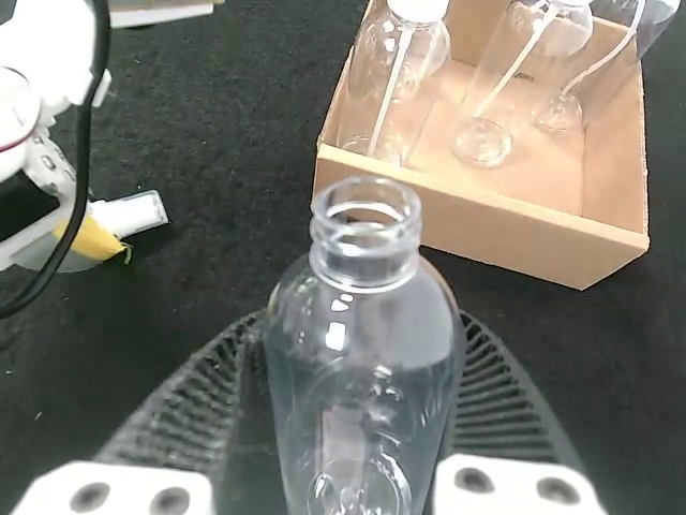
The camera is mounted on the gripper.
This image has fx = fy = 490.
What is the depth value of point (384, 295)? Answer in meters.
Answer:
Approx. 0.102 meters.
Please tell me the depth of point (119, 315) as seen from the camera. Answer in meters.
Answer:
Approx. 0.229 meters.
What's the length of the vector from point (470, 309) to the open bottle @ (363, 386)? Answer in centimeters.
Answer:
Approx. 15.4 centimeters.
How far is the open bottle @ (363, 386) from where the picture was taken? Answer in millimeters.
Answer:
Approx. 105 millimeters.
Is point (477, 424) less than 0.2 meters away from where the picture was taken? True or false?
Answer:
True.
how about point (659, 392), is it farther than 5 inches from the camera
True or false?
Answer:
True.
